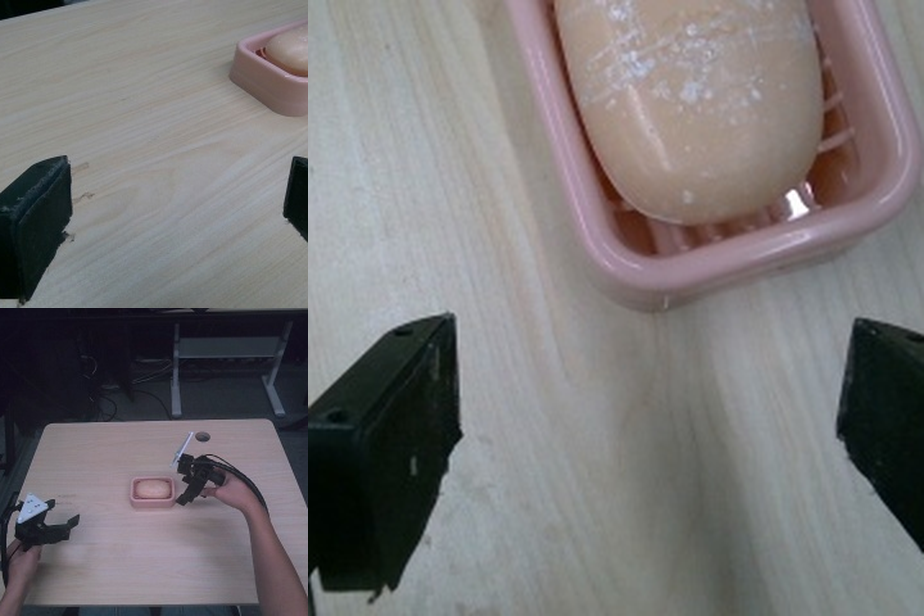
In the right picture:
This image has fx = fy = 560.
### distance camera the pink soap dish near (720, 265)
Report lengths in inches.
5.2 inches.

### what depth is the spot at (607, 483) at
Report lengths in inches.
6.3 inches.

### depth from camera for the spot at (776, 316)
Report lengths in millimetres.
163 millimetres.

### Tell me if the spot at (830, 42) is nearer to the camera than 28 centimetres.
Yep.

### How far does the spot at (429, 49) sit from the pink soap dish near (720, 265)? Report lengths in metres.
0.117 metres.

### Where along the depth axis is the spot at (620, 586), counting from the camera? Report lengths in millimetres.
158 millimetres.

